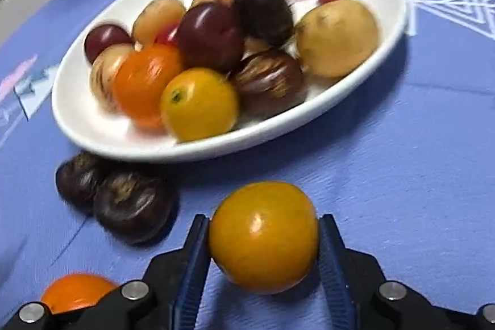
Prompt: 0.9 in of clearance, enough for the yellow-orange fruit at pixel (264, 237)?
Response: no

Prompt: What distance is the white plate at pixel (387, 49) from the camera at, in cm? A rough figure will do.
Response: 16 cm

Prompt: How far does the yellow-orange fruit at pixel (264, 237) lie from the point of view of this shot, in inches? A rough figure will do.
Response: 4 in

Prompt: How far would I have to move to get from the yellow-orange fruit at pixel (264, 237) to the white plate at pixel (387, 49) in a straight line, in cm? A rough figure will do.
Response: 11 cm

